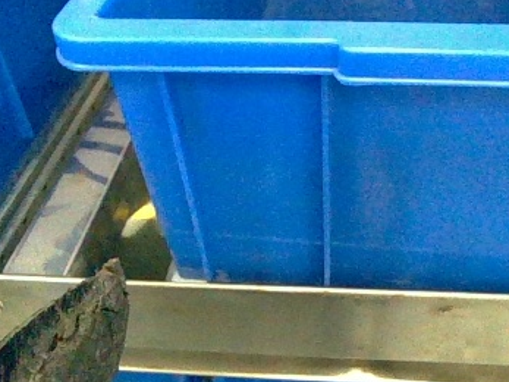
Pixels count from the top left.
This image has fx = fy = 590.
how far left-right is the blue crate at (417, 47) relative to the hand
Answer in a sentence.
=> The arm's lateral step to align the jaws with the blue crate at (417, 47) is 0.028 m right.
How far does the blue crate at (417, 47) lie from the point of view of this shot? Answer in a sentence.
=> The depth of the blue crate at (417, 47) is 0.209 m.
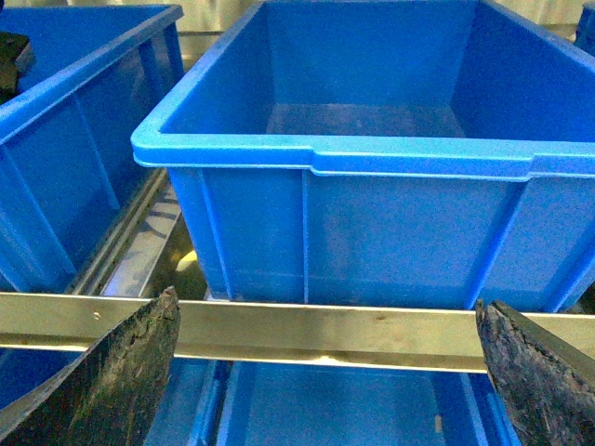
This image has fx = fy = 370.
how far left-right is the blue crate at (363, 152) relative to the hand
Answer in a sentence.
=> The arm's lateral step to align the jaws with the blue crate at (363, 152) is 0.028 m right.
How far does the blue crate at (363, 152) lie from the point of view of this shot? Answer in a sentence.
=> The depth of the blue crate at (363, 152) is 0.207 m.
